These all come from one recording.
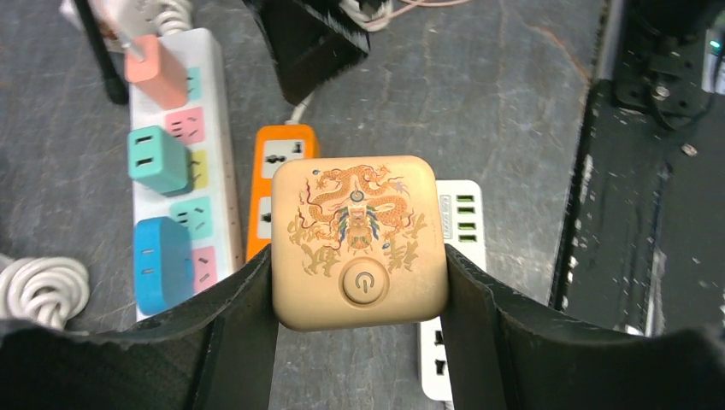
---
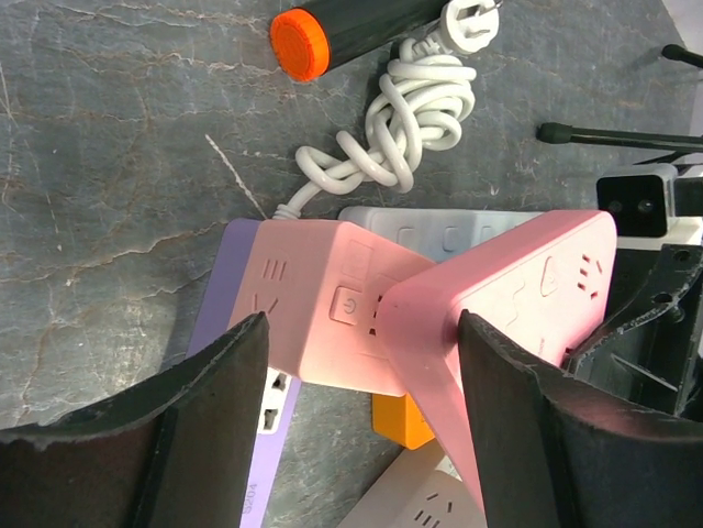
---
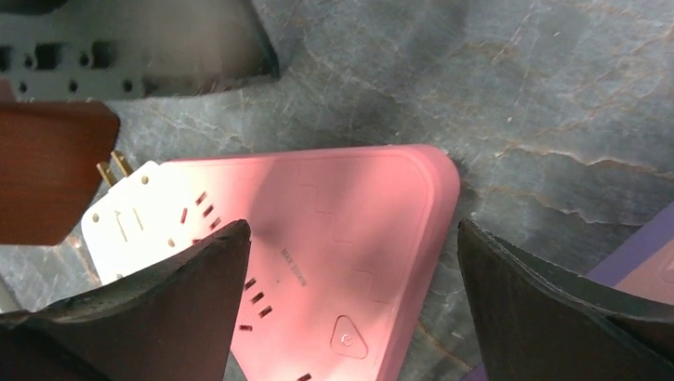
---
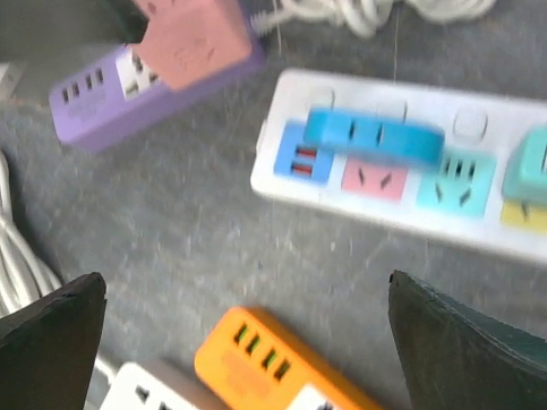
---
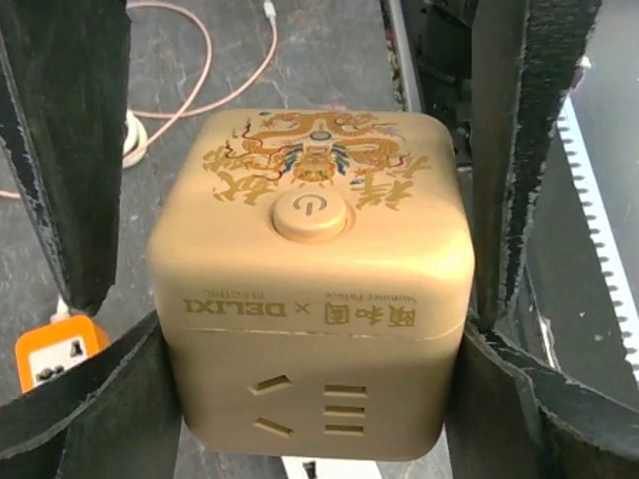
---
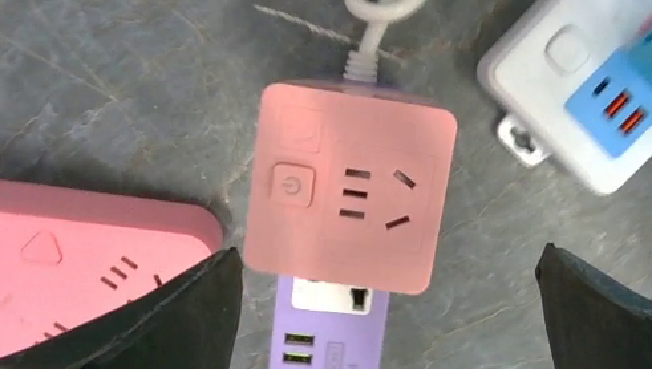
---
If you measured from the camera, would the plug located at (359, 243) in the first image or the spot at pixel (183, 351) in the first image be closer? The spot at pixel (183, 351) in the first image
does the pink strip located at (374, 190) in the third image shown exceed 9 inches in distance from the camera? Nope
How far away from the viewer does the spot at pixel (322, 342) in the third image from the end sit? 11.6 inches
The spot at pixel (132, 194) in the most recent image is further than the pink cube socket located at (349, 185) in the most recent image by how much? 4.0 inches
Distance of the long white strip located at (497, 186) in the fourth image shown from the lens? 10.0 inches
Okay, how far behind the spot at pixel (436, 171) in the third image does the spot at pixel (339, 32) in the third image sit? 2.2 inches
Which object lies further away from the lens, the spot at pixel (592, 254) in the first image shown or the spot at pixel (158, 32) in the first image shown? The spot at pixel (158, 32) in the first image shown
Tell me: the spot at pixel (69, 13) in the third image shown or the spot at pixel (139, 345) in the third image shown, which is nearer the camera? The spot at pixel (139, 345) in the third image shown
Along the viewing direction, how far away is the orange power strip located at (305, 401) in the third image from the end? 10.3 inches
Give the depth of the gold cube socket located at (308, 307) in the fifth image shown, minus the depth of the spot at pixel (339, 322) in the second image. -2.6 inches
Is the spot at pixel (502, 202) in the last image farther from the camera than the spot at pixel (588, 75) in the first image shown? Nope
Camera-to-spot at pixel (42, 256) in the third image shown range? 10.3 inches
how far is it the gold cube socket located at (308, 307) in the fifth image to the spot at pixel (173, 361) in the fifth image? 1.2 inches
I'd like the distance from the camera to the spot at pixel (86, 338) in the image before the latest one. 15.0 inches
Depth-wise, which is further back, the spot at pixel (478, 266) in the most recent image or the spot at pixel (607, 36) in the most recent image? The spot at pixel (478, 266) in the most recent image
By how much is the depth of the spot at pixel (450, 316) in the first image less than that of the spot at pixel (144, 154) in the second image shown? 3.5 inches
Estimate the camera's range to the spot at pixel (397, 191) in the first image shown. 4.9 inches
